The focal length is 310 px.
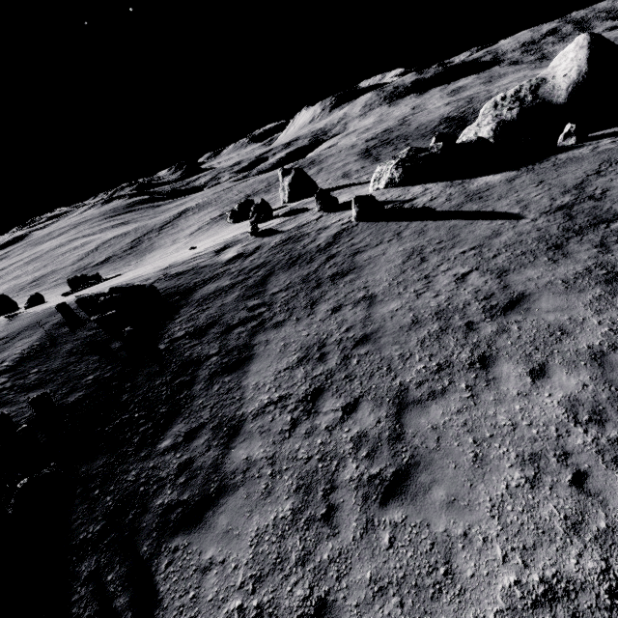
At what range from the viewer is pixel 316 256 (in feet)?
48.1

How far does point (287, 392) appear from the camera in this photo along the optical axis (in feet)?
27.1

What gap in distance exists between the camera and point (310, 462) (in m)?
6.53

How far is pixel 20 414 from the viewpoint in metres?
9.44

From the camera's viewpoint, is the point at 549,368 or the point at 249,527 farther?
the point at 549,368

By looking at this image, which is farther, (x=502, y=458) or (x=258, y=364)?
(x=258, y=364)

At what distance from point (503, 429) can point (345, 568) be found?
149 inches

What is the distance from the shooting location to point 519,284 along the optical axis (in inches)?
357

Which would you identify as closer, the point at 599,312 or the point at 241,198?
the point at 599,312

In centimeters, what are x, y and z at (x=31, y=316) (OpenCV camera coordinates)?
(-1427, 37, 1588)

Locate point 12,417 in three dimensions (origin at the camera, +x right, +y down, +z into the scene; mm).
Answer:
(-9024, 3301, 9391)

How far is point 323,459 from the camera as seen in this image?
21.3 feet

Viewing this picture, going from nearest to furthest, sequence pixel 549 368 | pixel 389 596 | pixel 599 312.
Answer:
pixel 389 596 < pixel 549 368 < pixel 599 312

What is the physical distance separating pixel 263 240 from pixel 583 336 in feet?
51.9

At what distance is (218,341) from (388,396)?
6311mm

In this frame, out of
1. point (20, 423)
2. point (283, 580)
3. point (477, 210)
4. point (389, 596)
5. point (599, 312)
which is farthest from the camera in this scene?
point (477, 210)

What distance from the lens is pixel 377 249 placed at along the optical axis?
13453 mm

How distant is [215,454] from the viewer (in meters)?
7.32

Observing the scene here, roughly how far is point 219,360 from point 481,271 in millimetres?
9006

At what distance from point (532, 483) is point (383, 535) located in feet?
8.52

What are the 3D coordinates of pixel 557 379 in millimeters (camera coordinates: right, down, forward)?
(5155, 1471, 6406)

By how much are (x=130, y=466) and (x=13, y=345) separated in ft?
34.9

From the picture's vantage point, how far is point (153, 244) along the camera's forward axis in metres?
56.2
